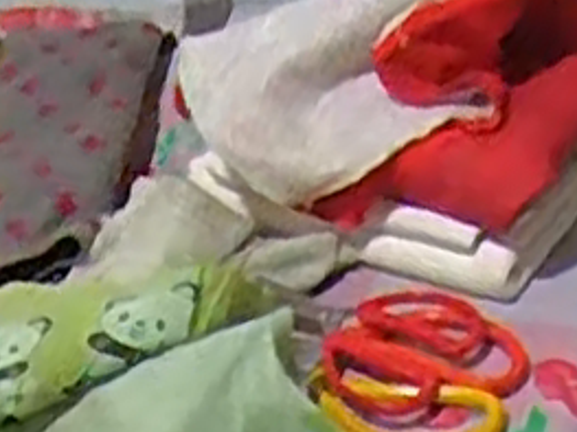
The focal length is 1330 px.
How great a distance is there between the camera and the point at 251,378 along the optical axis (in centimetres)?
64.8

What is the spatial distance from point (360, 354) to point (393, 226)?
8.6 cm

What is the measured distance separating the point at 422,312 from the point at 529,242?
0.089 m

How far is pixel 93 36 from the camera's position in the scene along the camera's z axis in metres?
0.988

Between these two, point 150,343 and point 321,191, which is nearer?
point 150,343

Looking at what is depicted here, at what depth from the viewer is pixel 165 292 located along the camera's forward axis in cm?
67.1

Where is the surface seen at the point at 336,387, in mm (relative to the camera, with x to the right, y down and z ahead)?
(26, 93, 720)

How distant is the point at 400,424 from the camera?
0.707 m

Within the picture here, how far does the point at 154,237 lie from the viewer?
79.7 centimetres

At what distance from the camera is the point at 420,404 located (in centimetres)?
71.1

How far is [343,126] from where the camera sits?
77.7 cm

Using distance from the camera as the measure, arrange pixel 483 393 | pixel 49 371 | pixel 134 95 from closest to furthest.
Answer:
pixel 49 371 < pixel 483 393 < pixel 134 95

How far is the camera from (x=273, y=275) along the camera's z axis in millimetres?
808

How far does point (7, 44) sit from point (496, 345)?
470 mm

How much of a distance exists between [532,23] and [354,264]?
0.621 feet

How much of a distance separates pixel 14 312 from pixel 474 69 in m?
0.299

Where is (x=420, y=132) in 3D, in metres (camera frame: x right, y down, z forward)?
(0.076, -0.048, 0.767)

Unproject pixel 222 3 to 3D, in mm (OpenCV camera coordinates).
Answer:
(-49, -159, 1003)

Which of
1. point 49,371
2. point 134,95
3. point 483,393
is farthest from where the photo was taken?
point 134,95

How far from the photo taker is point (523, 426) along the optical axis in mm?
688

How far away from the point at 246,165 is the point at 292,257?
68 mm

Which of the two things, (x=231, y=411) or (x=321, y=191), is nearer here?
(x=231, y=411)

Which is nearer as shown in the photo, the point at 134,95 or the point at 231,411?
the point at 231,411
